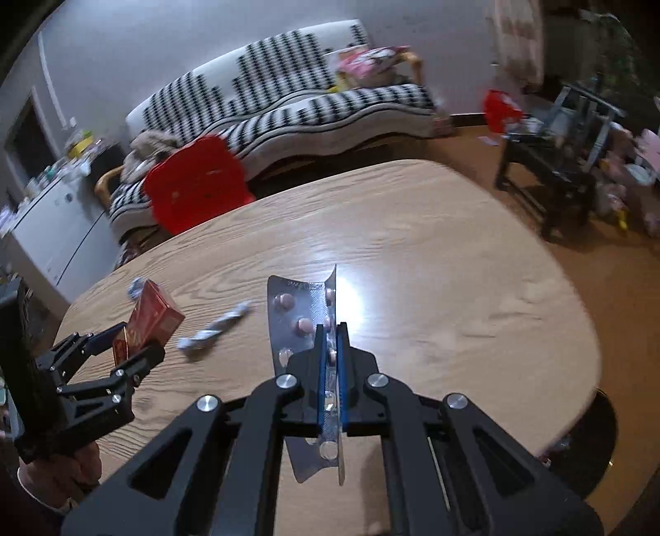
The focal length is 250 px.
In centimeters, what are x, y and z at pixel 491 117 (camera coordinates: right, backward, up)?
(129.8, -145.7, 123.2)

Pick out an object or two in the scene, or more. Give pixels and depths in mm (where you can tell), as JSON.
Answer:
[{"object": "white cabinet", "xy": [53, 230]}, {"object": "silver pill blister sheet", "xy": [299, 317]}, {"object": "twisted white wrapper", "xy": [213, 330], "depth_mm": 293}, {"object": "pack", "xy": [151, 319], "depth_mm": 161}, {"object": "wooden chair", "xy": [556, 165]}]

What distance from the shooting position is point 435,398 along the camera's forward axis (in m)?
0.188

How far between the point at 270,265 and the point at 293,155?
72.0 cm

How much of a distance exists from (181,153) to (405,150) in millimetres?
979

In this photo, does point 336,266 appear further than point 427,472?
Yes

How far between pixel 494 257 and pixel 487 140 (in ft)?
5.685

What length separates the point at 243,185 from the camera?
77.4 cm

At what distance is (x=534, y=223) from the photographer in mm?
822

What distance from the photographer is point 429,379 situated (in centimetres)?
20.1

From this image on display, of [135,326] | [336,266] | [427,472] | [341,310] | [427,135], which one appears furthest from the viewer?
[427,135]

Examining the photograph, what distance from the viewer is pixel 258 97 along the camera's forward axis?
1.127 metres

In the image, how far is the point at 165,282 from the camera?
1.284 ft

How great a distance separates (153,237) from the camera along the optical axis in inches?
43.80

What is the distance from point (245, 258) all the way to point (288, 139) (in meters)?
0.682

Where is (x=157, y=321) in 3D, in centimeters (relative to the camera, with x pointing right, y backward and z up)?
(-13.5, -15.9, -4.0)

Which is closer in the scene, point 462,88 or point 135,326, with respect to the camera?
point 135,326

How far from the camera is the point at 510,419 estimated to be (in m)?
0.151
